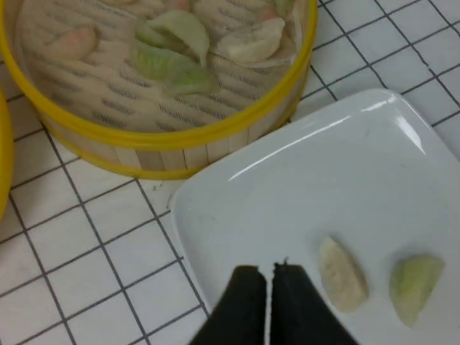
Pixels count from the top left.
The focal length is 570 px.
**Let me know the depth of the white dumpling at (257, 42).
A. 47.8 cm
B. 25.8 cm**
A

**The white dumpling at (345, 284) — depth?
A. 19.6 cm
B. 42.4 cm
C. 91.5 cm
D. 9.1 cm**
B

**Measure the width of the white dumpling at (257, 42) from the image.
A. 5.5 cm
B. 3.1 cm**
B

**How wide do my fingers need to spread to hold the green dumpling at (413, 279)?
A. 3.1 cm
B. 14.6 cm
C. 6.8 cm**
A

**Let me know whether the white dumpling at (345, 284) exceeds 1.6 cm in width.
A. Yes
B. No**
A

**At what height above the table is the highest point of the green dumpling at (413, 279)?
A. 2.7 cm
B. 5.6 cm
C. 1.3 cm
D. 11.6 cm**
A

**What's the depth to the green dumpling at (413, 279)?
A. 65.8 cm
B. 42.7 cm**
B

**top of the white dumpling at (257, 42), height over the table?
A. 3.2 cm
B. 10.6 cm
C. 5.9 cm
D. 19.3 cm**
C

